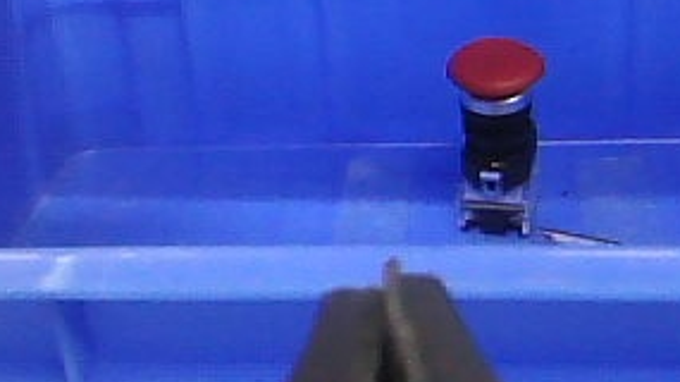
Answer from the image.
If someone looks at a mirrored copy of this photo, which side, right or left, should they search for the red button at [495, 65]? left
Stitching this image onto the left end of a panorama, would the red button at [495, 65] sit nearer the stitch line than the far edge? yes
